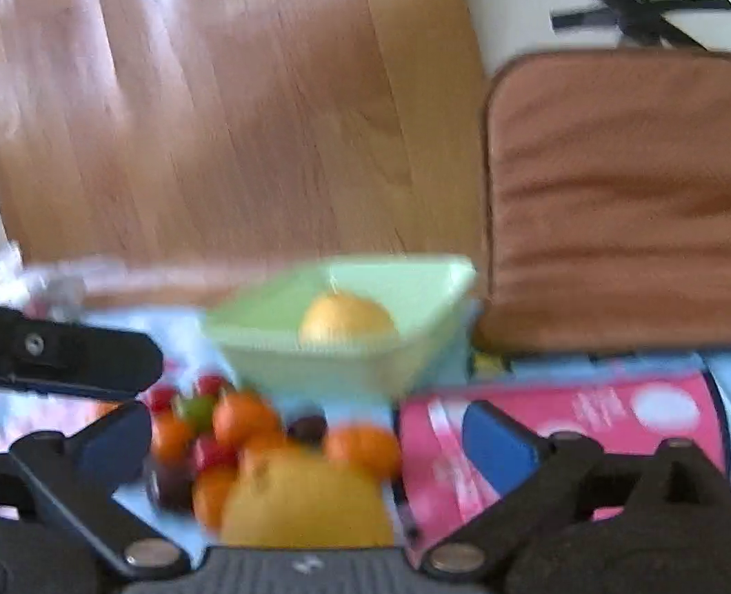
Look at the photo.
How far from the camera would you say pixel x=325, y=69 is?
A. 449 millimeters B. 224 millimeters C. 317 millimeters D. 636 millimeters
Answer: A
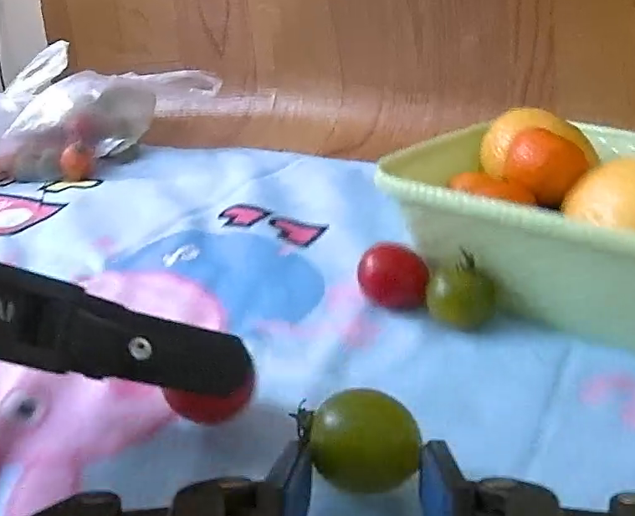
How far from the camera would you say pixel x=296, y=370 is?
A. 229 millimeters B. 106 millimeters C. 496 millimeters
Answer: A
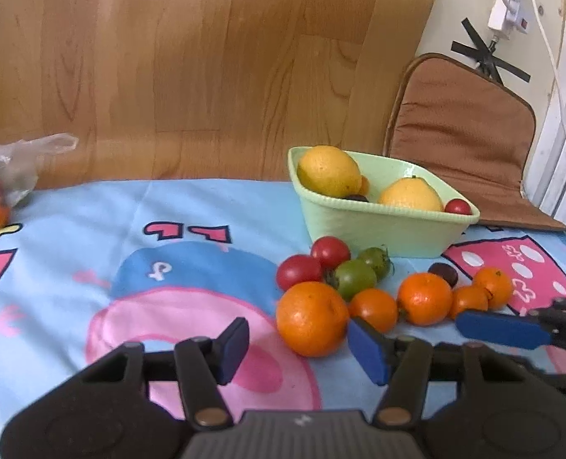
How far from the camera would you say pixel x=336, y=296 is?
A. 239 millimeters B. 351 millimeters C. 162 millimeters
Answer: C
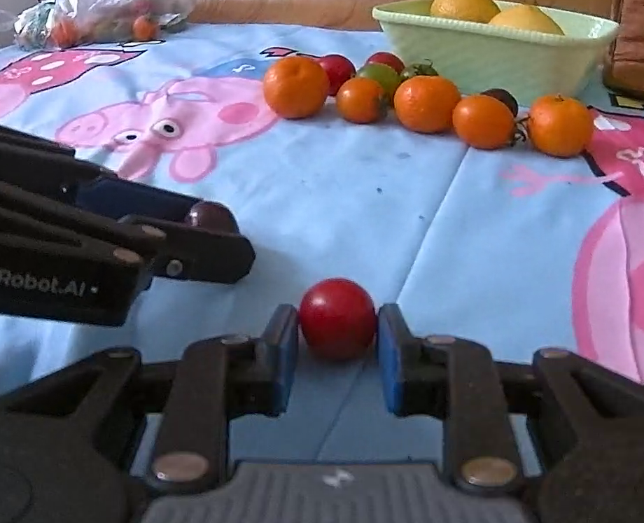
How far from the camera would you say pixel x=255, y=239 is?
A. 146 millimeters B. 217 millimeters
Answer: B
